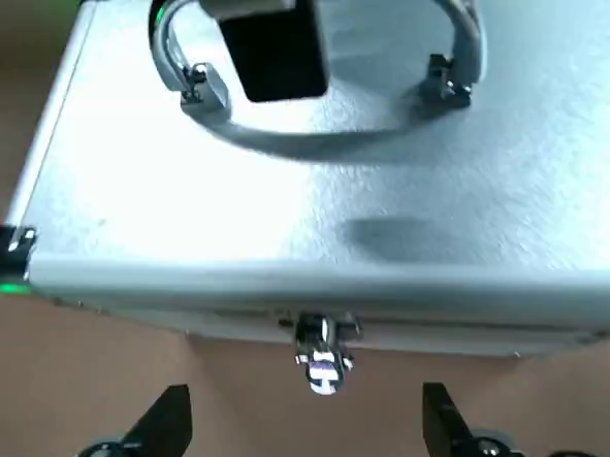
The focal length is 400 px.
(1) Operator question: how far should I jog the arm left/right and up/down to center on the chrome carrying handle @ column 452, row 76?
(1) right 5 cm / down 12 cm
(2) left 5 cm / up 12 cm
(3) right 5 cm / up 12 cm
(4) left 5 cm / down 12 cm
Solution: 3
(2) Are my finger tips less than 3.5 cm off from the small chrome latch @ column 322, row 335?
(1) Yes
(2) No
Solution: 1
